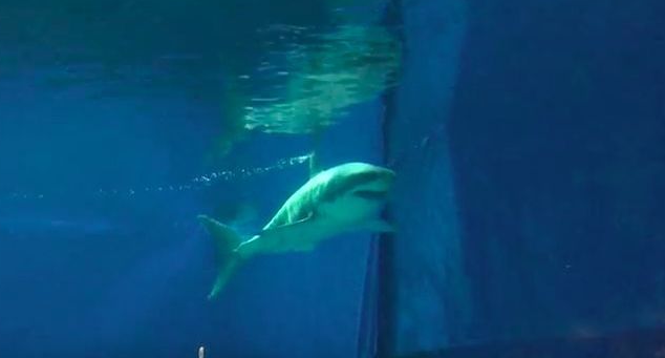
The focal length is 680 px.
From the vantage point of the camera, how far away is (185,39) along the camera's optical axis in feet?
47.0

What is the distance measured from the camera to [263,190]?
31.3 metres

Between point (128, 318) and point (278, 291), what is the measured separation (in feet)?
21.4

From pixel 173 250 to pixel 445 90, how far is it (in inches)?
865

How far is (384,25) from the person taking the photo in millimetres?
13388

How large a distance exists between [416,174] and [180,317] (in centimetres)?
1638

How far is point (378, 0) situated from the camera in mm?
12071

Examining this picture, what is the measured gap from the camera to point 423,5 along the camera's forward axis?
41.8 feet

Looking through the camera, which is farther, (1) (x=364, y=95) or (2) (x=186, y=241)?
(2) (x=186, y=241)

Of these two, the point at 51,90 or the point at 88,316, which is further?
the point at 88,316

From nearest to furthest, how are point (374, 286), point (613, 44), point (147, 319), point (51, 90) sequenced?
point (613, 44) → point (374, 286) → point (51, 90) → point (147, 319)

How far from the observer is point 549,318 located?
11.3 metres

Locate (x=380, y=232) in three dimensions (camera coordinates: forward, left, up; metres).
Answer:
(13.99, -0.99, -1.11)

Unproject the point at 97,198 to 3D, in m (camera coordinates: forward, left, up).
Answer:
(33.42, 11.57, -0.98)

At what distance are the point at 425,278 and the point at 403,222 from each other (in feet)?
4.63

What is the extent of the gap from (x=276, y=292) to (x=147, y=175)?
890 centimetres

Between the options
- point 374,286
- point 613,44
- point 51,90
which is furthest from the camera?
point 51,90

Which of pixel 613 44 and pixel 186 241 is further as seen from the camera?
pixel 186 241

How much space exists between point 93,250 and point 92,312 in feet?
10.1

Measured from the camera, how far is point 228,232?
13.2 meters

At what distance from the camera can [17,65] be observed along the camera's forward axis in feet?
51.2

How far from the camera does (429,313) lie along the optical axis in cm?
1331

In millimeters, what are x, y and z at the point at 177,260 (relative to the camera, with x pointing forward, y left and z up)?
(31565, 7188, -3803)
